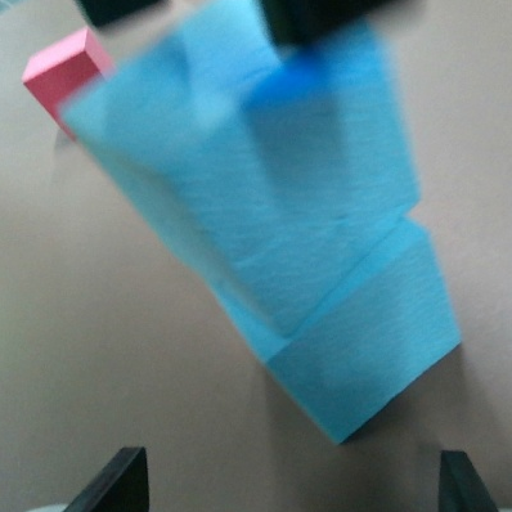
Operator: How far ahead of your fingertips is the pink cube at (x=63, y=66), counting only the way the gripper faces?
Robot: That'd be 10.8 inches.
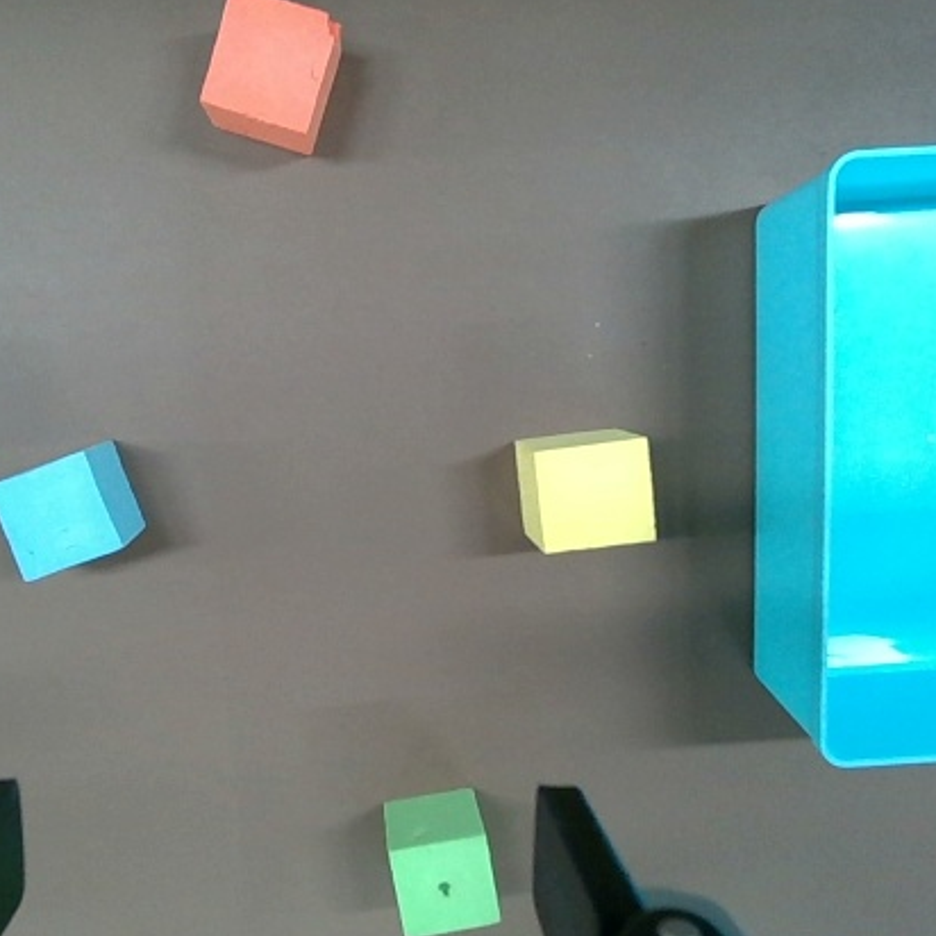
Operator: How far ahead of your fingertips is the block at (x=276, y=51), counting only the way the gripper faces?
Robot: That'd be 12.8 inches.
